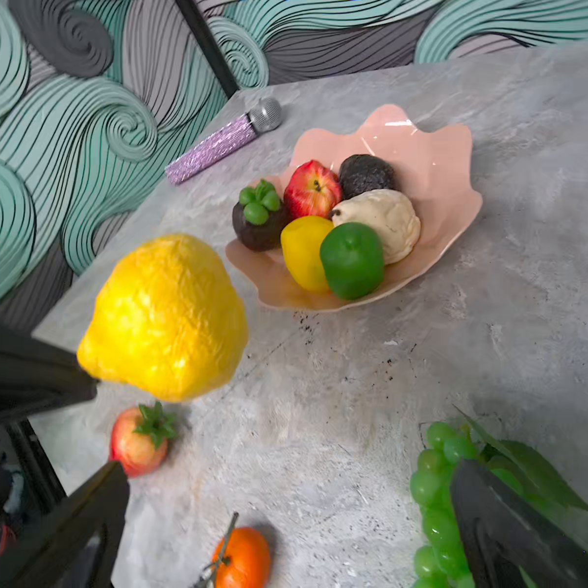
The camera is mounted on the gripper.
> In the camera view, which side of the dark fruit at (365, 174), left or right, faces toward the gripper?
left
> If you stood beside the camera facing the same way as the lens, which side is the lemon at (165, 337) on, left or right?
left
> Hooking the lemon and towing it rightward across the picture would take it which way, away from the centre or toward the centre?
toward the centre
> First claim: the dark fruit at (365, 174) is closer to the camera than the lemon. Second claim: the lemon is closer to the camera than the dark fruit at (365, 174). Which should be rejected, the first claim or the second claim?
the first claim
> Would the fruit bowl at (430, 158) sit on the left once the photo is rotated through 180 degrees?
yes
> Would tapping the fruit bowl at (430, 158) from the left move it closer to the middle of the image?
no
